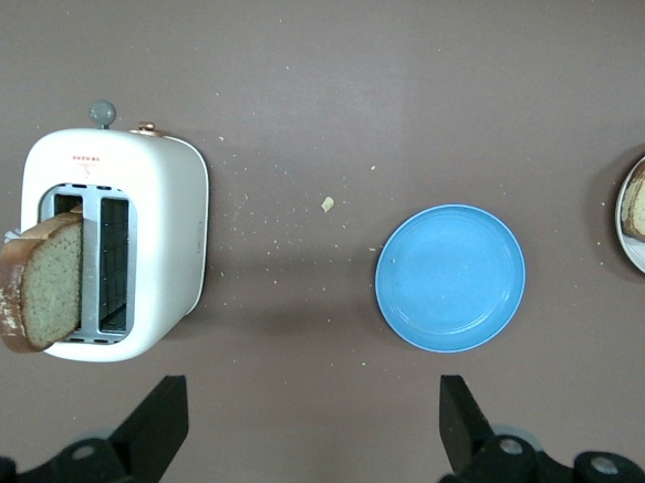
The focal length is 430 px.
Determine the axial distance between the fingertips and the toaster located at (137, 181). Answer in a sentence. The along-axis distance from the fingertips to the toaster located at (137, 181) works out to 23.2 centimeters.
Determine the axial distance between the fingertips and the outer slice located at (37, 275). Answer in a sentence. The along-axis distance from the fingertips to the outer slice located at (37, 275) works out to 17.6 centimeters.
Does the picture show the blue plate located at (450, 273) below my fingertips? No.
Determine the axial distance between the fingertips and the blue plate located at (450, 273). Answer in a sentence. The along-axis distance from the fingertips to the blue plate located at (450, 273) works out to 40.8 centimeters.
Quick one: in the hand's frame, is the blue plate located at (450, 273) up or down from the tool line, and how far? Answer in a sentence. The up/down move of the end effector in its own frame that lines it up with the blue plate located at (450, 273) is 4.2 centimeters down.
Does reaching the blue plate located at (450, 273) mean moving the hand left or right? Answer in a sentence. Horizontally, the blue plate located at (450, 273) is offset from the gripper to the right.
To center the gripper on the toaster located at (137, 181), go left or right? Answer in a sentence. To grasp the toaster located at (137, 181), the jaws have to slide left.
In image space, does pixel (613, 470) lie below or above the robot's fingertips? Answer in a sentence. Pixel (613, 470) appears below the robot's fingertips in the image.
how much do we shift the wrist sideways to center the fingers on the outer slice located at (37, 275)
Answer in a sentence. The side offset from the fingertips to the outer slice located at (37, 275) works out to 23.4 centimeters left.
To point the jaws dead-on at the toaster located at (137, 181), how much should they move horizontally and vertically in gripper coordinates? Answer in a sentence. The alignment correction needed for the toaster located at (137, 181) in the tool frame is 17.6 centimeters left and 7.9 centimeters up.
